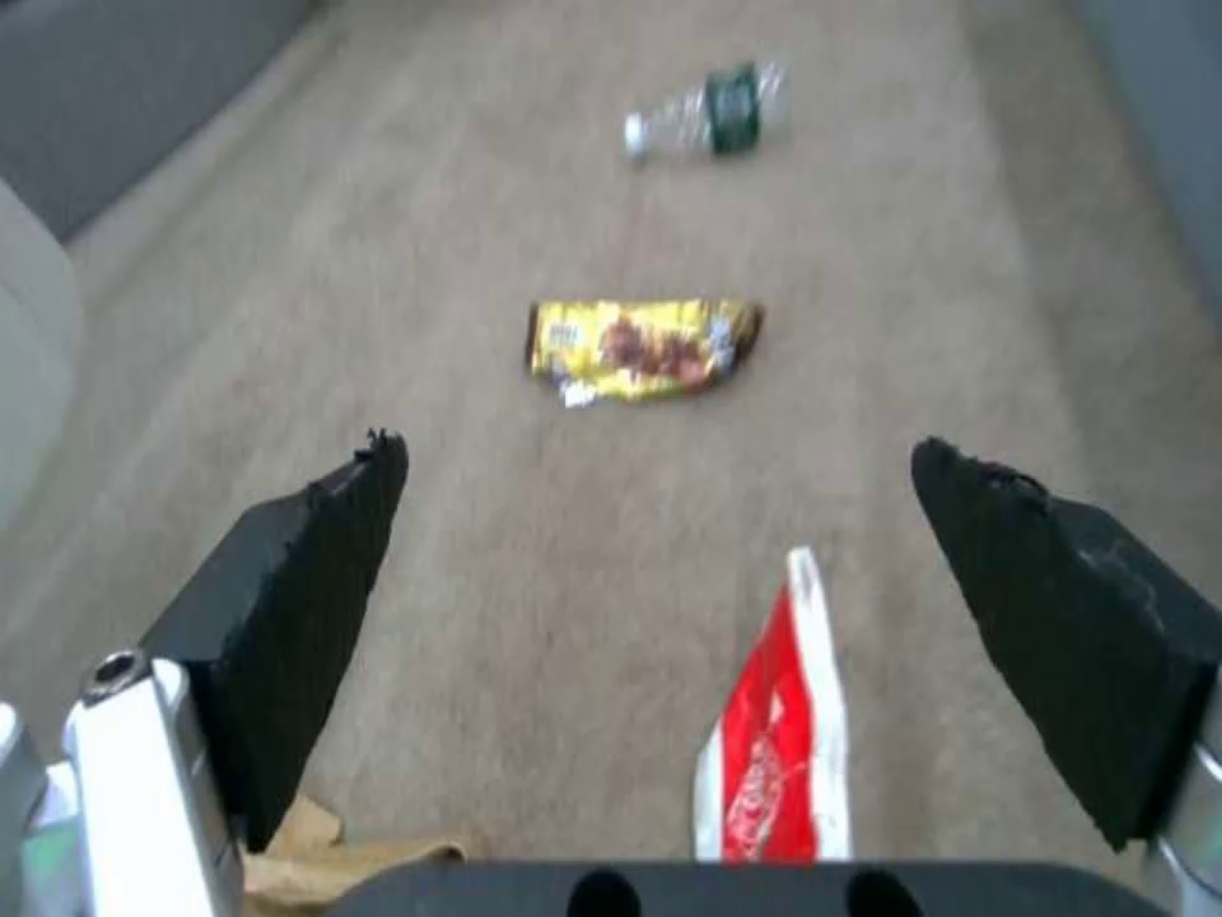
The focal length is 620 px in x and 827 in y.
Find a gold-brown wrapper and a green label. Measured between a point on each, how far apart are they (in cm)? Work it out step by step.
Gold-brown wrapper: at (630, 352), depth ≈ 52.8 cm
Green label: at (732, 93), depth ≈ 65.8 cm
Gap in the image plane ≈ 25.1 cm
Depth gap = 65.8 - 52.8 = 13.0 cm
Total distance = sqrt(gap in the image plane^2 + depth gap^2) = sqrt(25.1^2 + 13.0^2) = 28.3 cm
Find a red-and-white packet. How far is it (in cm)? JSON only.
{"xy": [770, 787], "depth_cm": 30.3}
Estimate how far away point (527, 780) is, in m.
0.37
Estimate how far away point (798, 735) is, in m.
0.30
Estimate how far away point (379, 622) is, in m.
0.44
